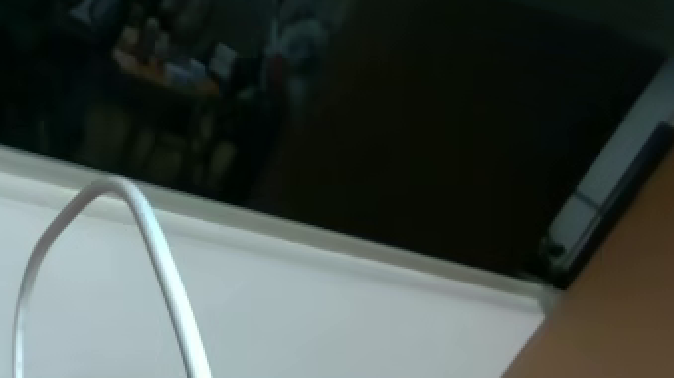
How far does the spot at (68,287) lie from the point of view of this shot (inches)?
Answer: About 23.6 in.
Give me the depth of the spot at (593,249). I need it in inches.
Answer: About 40.5 in.
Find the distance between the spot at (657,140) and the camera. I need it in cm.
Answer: About 101.0 cm.
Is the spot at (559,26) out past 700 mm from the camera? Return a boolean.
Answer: True
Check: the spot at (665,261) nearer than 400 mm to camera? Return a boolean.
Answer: False
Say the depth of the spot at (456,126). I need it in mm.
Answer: About 870 mm.
